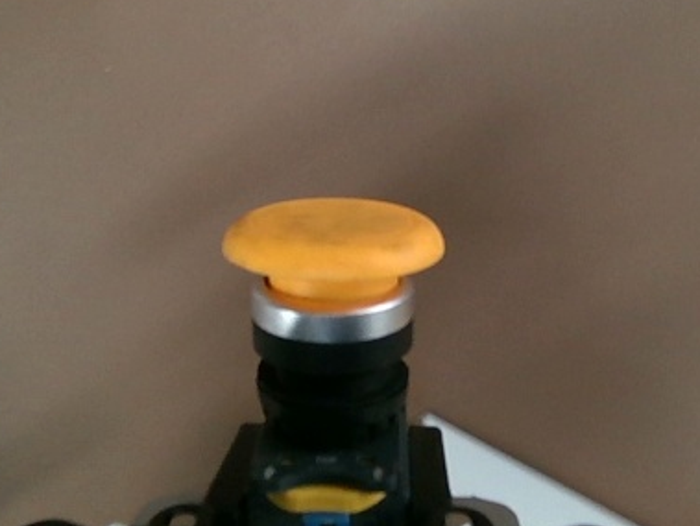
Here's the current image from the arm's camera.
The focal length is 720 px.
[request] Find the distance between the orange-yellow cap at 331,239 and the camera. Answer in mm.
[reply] 138mm
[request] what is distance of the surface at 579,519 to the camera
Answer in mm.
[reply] 527mm
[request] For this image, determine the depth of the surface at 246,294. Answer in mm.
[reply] 532mm
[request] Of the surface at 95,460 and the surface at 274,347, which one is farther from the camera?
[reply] The surface at 95,460
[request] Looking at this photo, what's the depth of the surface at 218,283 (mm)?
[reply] 530mm
